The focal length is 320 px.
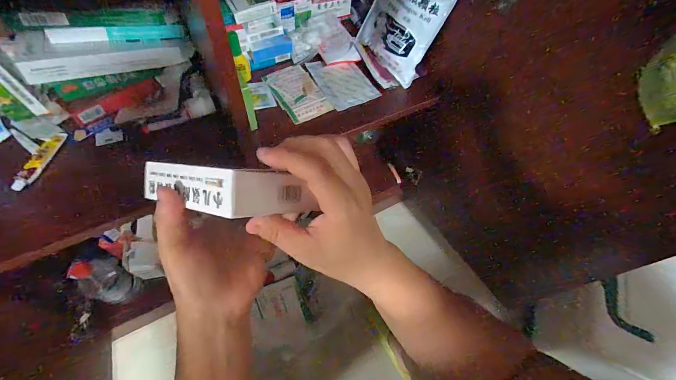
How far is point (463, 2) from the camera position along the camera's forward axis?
0.51 m

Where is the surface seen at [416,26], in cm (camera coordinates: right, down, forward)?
(14.3, -29.9, 57.6)

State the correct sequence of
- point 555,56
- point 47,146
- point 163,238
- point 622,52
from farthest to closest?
point 47,146 → point 555,56 → point 622,52 → point 163,238

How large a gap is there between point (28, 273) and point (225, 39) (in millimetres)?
498

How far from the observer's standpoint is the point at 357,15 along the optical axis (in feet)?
2.34

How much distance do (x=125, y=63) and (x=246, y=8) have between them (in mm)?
214

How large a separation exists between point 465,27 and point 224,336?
0.55 meters

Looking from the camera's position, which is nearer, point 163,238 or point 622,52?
point 163,238

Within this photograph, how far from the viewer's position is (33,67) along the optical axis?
0.42 m

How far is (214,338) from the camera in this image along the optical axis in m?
0.24

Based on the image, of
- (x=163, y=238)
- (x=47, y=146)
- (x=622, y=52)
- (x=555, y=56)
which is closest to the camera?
(x=163, y=238)

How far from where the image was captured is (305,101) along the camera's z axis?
58.7 centimetres

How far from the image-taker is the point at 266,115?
1.843ft

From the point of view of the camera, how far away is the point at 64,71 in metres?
0.45

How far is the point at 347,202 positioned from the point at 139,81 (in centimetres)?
48.4

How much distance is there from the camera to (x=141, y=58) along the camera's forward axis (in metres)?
0.50

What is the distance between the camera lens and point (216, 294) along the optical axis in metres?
0.25

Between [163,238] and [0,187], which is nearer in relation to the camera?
[163,238]

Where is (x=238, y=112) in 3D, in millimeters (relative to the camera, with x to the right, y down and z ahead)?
(-174, -136, 551)

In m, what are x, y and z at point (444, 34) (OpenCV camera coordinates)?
(0.188, -0.273, 0.554)

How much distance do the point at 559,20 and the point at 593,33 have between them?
0.06 m

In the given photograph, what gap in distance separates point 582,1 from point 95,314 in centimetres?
90.2

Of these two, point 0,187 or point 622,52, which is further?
point 0,187
